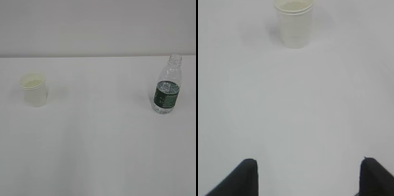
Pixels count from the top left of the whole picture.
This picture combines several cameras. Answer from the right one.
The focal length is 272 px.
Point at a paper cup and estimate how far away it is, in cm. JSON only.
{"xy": [293, 18], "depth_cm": 44.5}
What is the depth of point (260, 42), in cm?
51.2
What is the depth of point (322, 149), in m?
0.370
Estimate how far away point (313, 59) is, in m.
0.479
